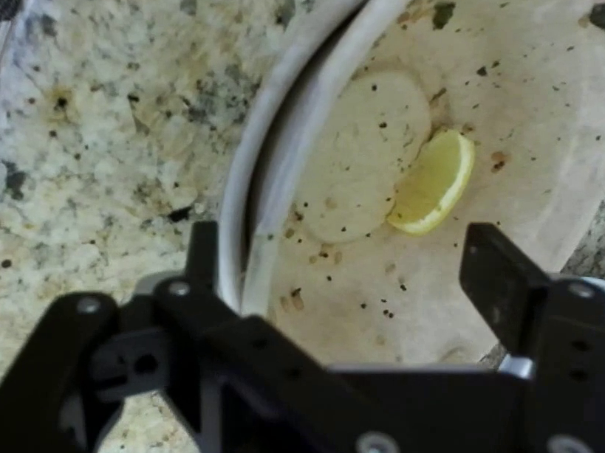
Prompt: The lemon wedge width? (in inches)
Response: 1.1

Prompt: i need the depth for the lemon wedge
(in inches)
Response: 10.5

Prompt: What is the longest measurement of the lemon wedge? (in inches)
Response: 2.2

